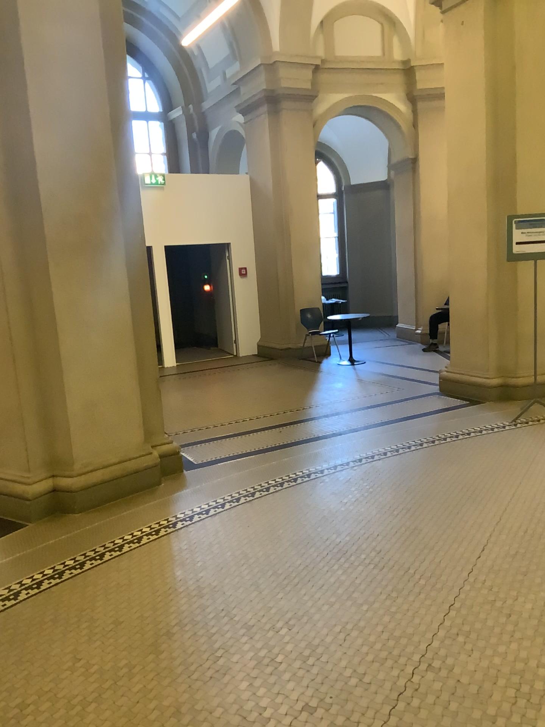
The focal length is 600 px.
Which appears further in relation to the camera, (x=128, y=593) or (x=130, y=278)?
(x=130, y=278)

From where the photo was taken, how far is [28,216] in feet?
12.9

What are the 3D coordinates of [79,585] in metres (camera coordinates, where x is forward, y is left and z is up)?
(3.04, 0.97, -1.16)

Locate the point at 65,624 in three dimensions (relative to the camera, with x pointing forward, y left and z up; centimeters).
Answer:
(270, 92, -120)

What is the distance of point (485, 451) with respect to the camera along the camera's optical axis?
456 centimetres

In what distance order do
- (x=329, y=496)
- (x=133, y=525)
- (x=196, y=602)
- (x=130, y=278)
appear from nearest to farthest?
(x=196, y=602) < (x=133, y=525) < (x=329, y=496) < (x=130, y=278)

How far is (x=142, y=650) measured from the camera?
8.13ft

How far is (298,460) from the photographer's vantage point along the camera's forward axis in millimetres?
4688

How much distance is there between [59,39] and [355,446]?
358 centimetres

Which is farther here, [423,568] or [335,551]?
[335,551]

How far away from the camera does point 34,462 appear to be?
159 inches

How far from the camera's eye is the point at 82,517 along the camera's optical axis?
154 inches

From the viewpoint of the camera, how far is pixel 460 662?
2.28 metres

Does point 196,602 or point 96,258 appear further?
point 96,258

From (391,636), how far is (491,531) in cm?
112

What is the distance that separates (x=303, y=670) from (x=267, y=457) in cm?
253

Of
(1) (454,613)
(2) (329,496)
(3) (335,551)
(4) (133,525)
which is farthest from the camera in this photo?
(2) (329,496)

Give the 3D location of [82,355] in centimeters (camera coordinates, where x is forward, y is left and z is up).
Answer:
(406, 127, 0)

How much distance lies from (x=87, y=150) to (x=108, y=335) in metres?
1.23

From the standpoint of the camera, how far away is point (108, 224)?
414 cm

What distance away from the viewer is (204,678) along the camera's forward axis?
2.28m

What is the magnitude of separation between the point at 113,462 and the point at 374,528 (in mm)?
1911

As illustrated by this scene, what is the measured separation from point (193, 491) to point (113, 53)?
3.03 m
